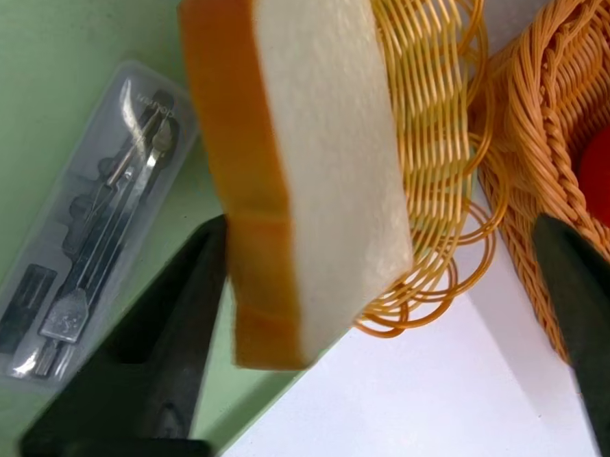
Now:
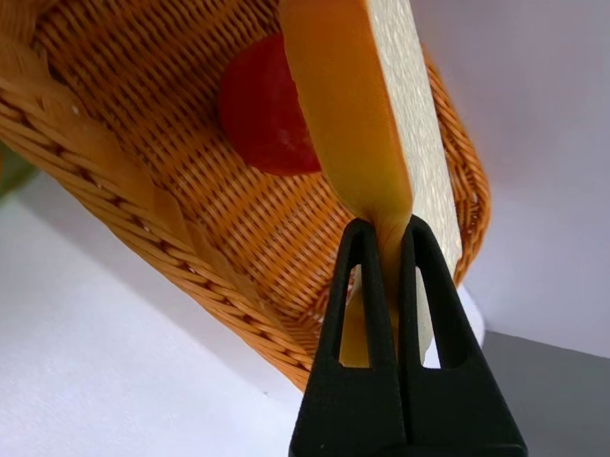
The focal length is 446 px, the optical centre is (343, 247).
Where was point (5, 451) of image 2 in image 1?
[386, 432]
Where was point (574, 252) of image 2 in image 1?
out of view
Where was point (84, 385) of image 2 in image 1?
[436, 389]
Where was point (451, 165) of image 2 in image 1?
out of view
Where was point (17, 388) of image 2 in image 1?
[401, 383]
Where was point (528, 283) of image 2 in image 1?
out of view
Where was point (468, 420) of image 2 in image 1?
on the gripper
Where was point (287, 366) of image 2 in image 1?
out of view
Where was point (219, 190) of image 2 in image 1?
hidden
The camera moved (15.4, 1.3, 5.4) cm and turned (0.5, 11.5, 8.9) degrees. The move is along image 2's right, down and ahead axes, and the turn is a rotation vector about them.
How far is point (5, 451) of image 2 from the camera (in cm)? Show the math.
In image 1: (386, 432)
Lens distortion: small
With the camera's turn undone = (386, 432) rotated by (-0.5, -11.5, -8.9) degrees = (325, 434)
Parallax in x = 325 - 5 = 320 px
Pixels from centre = 325 - 343 = -18 px
Depth = (focal length * move right - pixels from centre * move ahead) / parallax = (446 * 15.4 - (-18) * 5.4) / 320 = (6868.4 - (-97.2)) / 320 = 6965.6 / 320 = 21.8 cm
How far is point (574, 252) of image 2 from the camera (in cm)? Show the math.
In image 1: out of view, so can't triangulate
Depth by eye ≈ 33.9 cm
